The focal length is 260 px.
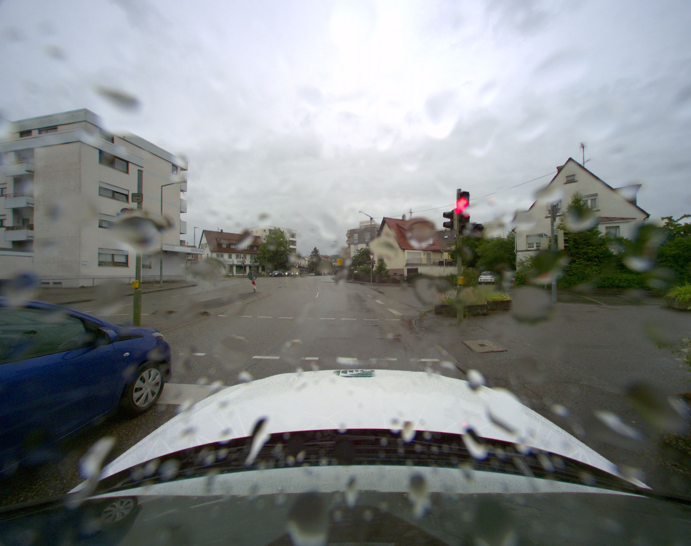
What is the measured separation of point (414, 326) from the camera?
7.13 m

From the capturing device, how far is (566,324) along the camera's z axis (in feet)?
20.7

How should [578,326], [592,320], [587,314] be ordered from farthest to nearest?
[587,314] > [592,320] > [578,326]

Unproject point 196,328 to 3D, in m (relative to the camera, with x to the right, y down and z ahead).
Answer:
(-4.14, 1.50, 6.95)

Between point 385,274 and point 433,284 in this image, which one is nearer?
point 433,284

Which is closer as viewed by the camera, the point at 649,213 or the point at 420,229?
the point at 649,213

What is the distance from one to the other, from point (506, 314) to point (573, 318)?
153 cm

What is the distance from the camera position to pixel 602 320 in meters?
6.44

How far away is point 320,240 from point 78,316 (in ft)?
203

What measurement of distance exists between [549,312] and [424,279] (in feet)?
66.4

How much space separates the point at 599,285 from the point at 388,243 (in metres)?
22.7

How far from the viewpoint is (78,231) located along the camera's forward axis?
830 inches

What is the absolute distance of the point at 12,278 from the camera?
1298cm

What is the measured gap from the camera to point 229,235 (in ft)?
257

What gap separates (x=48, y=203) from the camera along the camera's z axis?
2183 cm

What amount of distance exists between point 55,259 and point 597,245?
4312 centimetres

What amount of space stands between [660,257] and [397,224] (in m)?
24.6

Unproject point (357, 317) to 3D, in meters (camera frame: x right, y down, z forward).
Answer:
(0.24, 1.50, 8.54)

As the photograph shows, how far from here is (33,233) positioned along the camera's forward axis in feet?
72.3

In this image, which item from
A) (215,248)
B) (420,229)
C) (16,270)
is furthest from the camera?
(215,248)

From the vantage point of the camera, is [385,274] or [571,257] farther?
[385,274]

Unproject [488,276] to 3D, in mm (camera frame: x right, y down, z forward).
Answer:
(15574, 566, 29224)

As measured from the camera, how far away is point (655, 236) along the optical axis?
26.1 m
